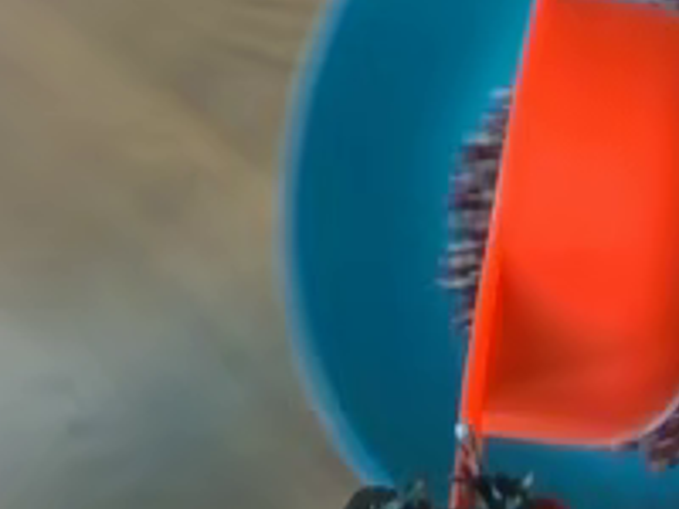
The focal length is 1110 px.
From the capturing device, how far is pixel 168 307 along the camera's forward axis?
0.521 metres

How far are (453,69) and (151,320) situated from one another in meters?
0.262

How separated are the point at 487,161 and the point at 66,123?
0.351m

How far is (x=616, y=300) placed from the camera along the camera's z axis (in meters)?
0.124

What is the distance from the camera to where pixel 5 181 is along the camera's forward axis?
656 millimetres

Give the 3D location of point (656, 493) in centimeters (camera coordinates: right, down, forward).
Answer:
(7.5, 5.6, 25.6)

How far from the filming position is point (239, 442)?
18.69 inches

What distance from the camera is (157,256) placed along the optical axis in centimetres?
53.2

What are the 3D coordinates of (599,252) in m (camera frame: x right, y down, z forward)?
(0.030, 0.000, 0.123)

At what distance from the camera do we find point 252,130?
0.483 metres

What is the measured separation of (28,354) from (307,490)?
234 millimetres

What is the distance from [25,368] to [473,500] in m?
0.558

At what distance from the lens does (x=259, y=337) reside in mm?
470

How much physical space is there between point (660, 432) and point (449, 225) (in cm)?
8.6

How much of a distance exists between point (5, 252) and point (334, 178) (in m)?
0.389

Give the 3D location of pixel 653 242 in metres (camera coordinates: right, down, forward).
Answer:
(0.036, -0.001, 0.124)

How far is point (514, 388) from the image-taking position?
12.7 centimetres

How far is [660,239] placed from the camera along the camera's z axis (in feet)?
0.406
